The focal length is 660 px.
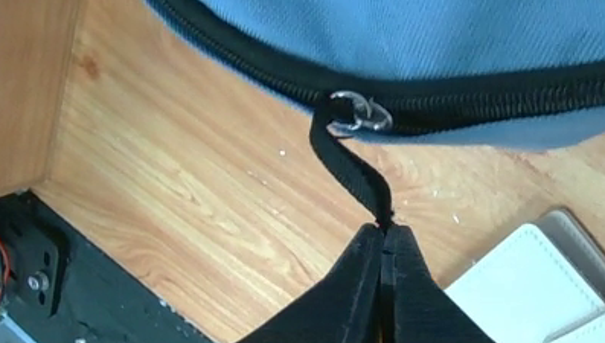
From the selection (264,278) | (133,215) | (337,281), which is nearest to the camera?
(337,281)

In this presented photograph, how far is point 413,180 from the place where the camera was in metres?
0.287

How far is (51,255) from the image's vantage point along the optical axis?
0.470 m

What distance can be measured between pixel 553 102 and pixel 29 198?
409 millimetres

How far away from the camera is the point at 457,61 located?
161 mm

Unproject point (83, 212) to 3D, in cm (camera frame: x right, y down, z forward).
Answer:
(-13.7, 2.6, 44.9)

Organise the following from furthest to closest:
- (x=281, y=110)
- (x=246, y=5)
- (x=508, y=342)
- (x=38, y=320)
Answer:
(x=38, y=320) → (x=281, y=110) → (x=508, y=342) → (x=246, y=5)

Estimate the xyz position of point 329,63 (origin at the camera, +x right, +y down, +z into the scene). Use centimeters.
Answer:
(0.8, -3.0, 18.1)

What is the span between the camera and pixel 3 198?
486mm

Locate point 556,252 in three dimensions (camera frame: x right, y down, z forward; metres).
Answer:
(0.096, 0.031, 0.237)

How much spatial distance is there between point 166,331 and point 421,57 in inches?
12.32

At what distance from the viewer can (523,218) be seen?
10.21 inches

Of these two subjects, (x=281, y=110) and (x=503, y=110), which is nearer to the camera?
(x=503, y=110)

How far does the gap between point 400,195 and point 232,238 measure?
4.45 inches

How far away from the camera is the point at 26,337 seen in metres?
0.529

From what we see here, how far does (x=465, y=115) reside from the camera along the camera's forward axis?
0.162 m

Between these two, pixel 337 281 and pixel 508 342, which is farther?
pixel 508 342

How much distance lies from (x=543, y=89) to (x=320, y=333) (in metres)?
0.094

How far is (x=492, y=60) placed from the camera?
156mm

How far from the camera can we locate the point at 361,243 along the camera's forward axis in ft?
0.422

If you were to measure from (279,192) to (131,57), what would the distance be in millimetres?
117

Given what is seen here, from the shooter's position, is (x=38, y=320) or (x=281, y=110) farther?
(x=38, y=320)

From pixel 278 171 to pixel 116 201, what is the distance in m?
0.134
